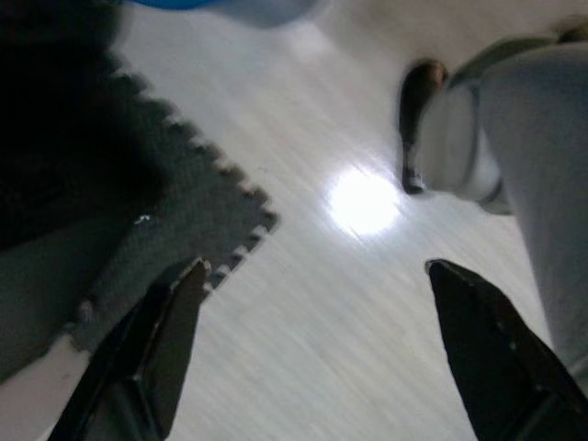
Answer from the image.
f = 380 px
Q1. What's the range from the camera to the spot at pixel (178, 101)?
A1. Measured from the camera, the spot at pixel (178, 101) is 60.1 centimeters away.

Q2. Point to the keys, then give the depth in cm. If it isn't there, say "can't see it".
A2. can't see it

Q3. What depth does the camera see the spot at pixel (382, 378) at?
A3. The image puts the spot at pixel (382, 378) at a depth of 69.8 centimeters.

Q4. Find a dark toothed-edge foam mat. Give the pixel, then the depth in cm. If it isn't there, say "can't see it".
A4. (175, 211), 65.0 centimeters

